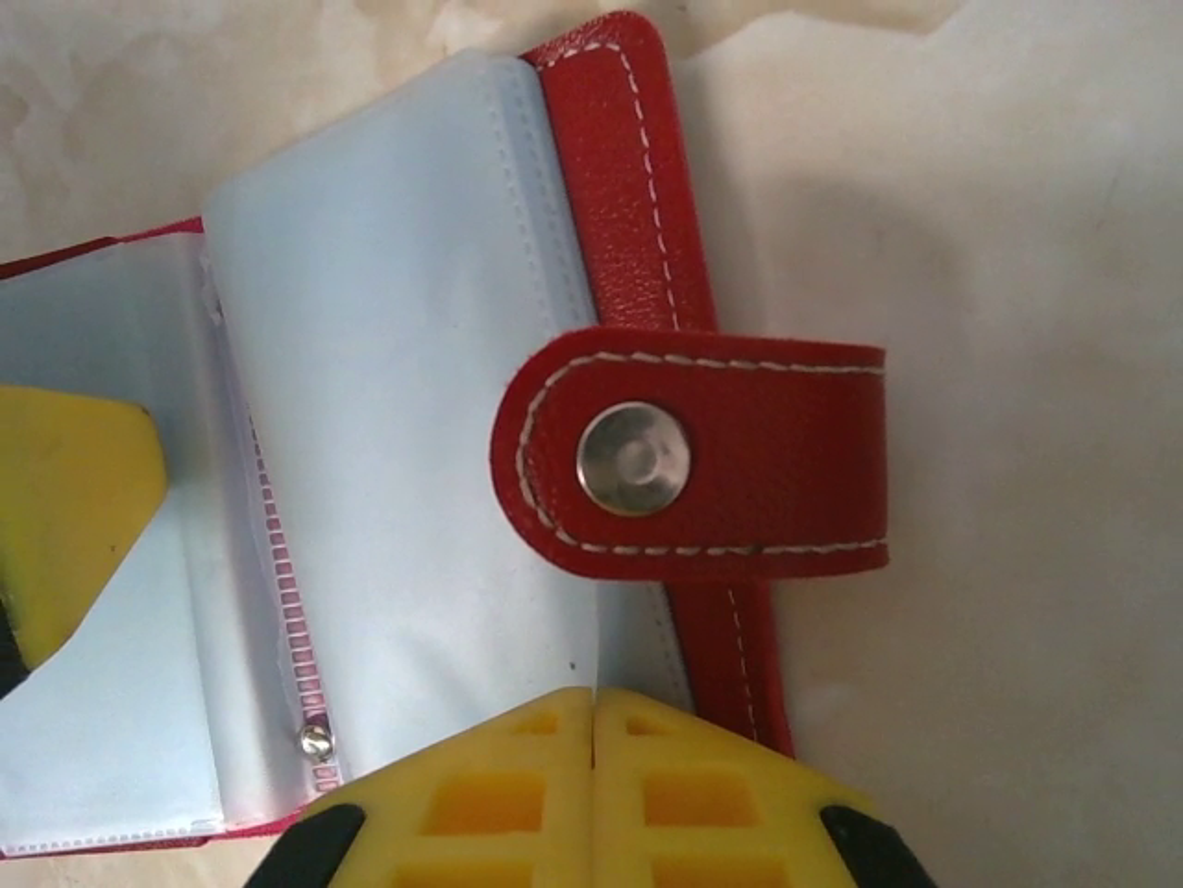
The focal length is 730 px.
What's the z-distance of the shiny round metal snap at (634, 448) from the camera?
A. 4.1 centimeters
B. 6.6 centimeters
B
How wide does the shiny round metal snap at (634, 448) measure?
1.0 centimeters.
